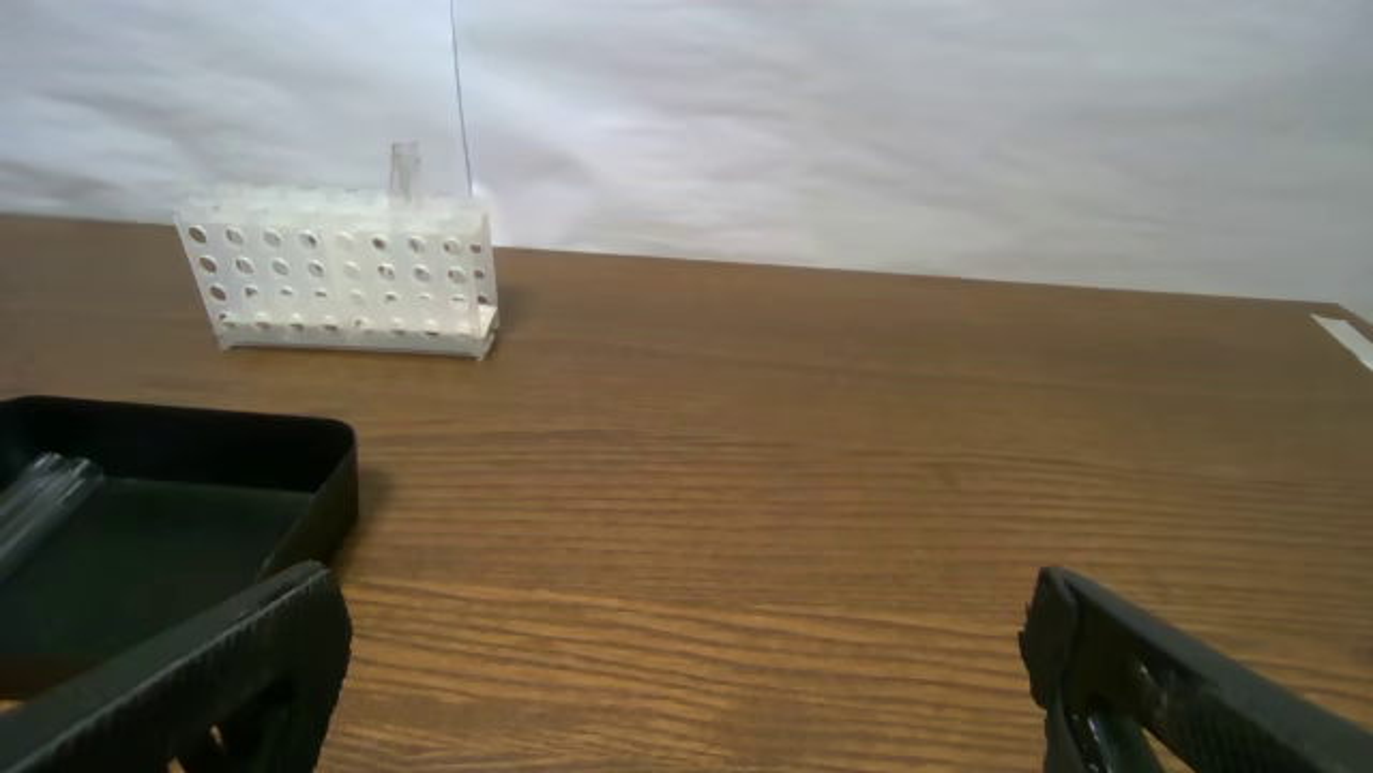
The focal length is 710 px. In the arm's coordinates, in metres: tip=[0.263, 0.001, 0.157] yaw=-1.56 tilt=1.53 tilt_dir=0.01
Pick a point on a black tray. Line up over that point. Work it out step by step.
Black tray: at (222, 503)
Spot straight below the gripper: below the picture
Gap right in the picture ≈ -0.226 m
Gap up in the picture ≈ 0.195 m
Picture right, in the arm's axes = (cos(yaw), sin(yaw)) = (cos(-1.56), sin(-1.56)) = (0.011, -1.000)
Picture up, in the arm's axes = (-sin(yaw), cos(yaw)) = (1.000, 0.011)
Move = gap right · picture right + gap up · picture up = -0.226 · (0.011, -1.000) + 0.195 · (1.000, 0.011) = (0.193, 0.228) m
Target = tip + move = (0.263, 0.001) + (0.193, 0.228) = (0.456, 0.229) m
Length of the move = √(0.193² + 0.228²) = 0.299 m
Already lined up (within 0.02 m)? 0.299 ≥ 0.02, so no
